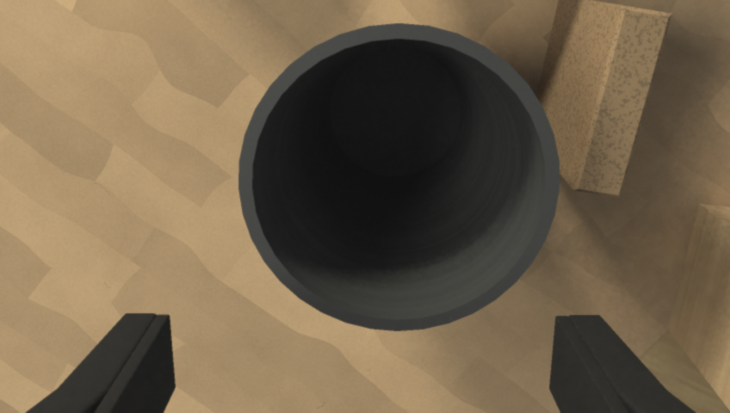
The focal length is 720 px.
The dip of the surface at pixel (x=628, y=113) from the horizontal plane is 0 degrees.
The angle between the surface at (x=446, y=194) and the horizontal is 83 degrees.
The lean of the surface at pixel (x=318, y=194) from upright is 7 degrees.
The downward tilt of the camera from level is 71 degrees.
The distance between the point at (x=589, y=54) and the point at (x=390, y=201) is 0.07 metres.
